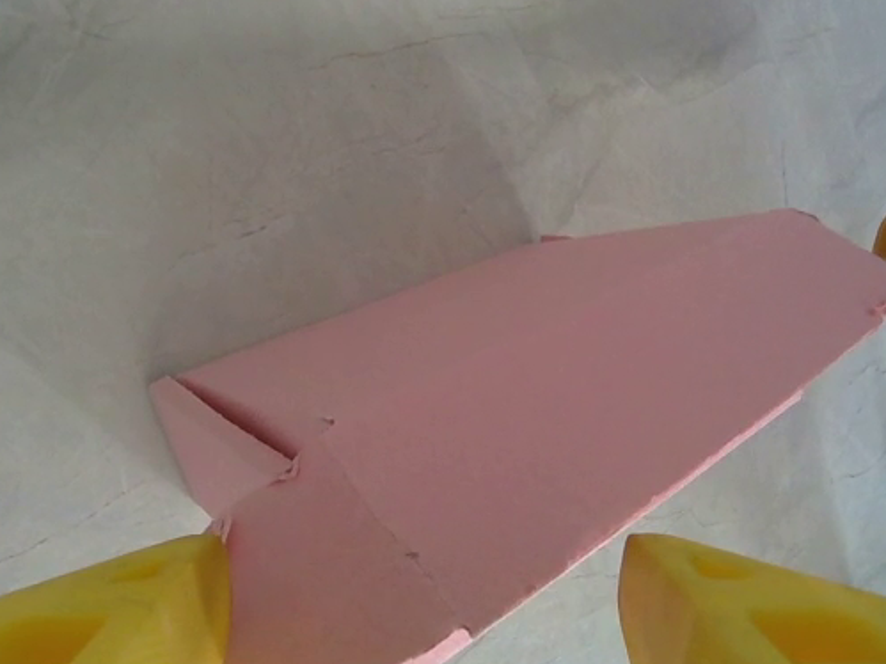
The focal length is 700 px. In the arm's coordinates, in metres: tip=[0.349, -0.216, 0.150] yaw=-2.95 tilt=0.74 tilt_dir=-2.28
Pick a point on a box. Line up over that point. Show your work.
Box: at (570, 380)
Where the gripper would land: (390, 555)
Gap right in the picture ≈ 0.048 m
Gap up in the picture ≈ 0.020 m
Picture right, in the arm's axes = (cos(yaw), sin(yaw)) = (cos(-2.95), sin(-2.95)) = (-0.982, -0.190)
Picture up, in the arm's axes = (-sin(yaw), cos(yaw)) = (0.190, -0.982)
Move = gap right × picture right + gap up × picture up = 0.048 × (-0.982, -0.190) + 0.020 × (0.190, -0.982) = (-0.043, -0.029) m
Goal = tip + move = (0.349, -0.216) + (-0.043, -0.029) = (0.306, -0.245) m
Distance to move = √((-0.043)² + (-0.029)²) = 0.052 m
Lined up before moving (within 0.02 m)? 0.052 ≥ 0.02, so no
